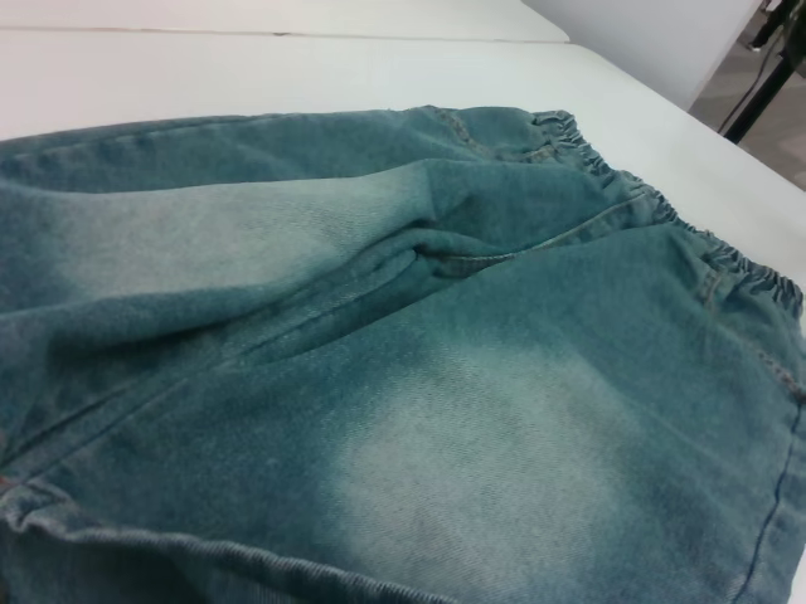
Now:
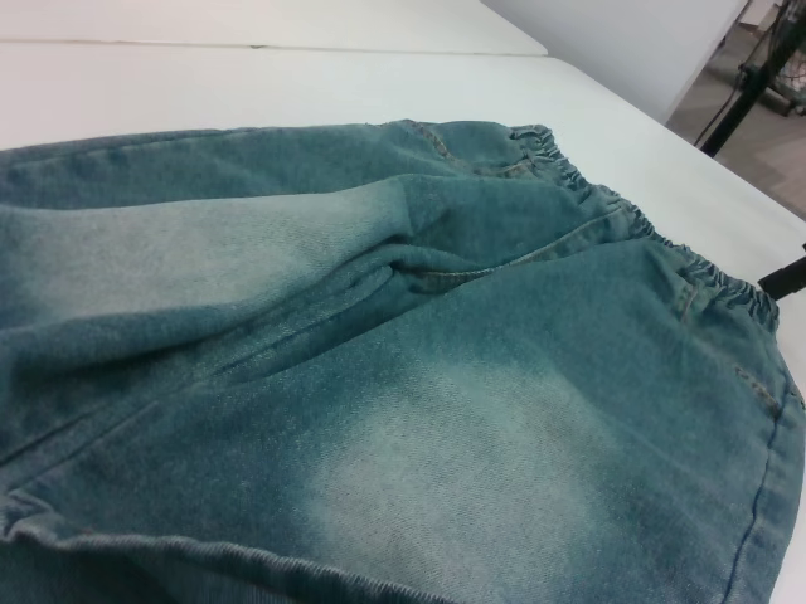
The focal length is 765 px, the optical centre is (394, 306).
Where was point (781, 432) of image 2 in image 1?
[804, 417]
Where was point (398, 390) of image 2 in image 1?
[422, 372]
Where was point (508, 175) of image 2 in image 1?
[530, 161]
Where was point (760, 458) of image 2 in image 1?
[783, 443]
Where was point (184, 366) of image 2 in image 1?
[212, 346]
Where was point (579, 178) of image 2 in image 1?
[602, 163]
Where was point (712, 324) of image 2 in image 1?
[735, 309]
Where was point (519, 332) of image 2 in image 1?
[542, 317]
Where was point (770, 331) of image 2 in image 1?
[793, 317]
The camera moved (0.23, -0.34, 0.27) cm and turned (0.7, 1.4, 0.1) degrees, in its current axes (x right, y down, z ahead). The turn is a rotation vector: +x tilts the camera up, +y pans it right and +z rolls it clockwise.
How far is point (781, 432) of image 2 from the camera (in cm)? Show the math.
Same point in image 1: (804, 417)
Lens distortion: small
Corrected for the turn = (804, 417) rotated by (-0.7, -1.4, -0.1) degrees = (781, 424)
Shift in y = 424 − 432 = -8 px, too small to triangulate
Depth ≈ 41.5 cm
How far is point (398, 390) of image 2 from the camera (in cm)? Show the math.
Same point in image 1: (422, 372)
Lens distortion: small
Corrected for the turn = (422, 372) rotated by (-0.7, -1.4, -0.1) degrees = (403, 381)
Shift in y = 381 − 390 = -9 px, too small to triangulate
Depth ≈ 30.6 cm
